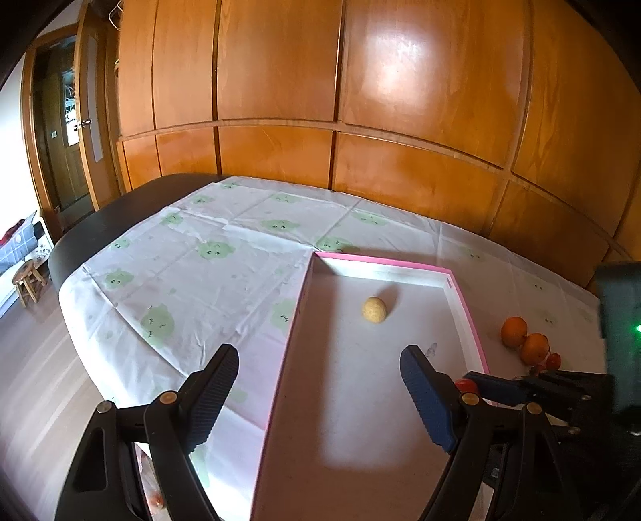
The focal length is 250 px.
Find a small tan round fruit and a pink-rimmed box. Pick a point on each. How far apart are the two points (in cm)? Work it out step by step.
Small tan round fruit: pixel (375, 311), depth ≈ 24.6 cm
Pink-rimmed box: pixel (348, 449), depth ≈ 15.8 cm
Gap in the image plane ≈ 10.5 cm
Depth gap = 24.6 − 15.8 = 8.8 cm
Straight-line distance = √(gap in the image plane² + depth gap²) = √(10.5² + 8.8²) = 13.7 cm
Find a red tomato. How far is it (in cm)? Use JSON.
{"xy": [466, 382], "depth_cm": 15.3}
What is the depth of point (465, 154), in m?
0.386
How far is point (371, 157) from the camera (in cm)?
48.2
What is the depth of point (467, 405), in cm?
6.5
